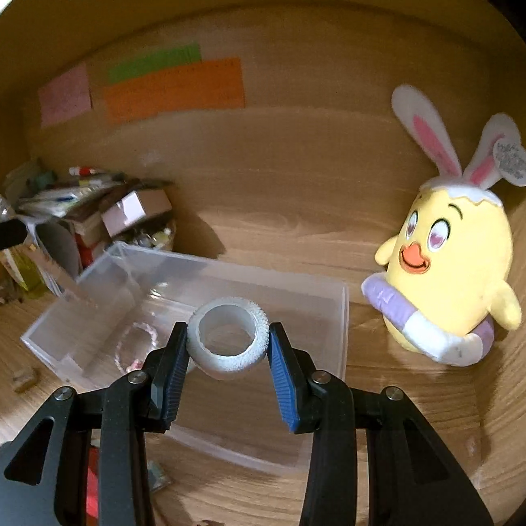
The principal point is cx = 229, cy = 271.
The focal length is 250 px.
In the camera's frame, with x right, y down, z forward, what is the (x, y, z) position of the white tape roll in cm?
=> (-0.2, 2.1, 12.2)
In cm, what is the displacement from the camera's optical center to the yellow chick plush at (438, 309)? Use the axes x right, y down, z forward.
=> (17.5, 3.3, 14.8)
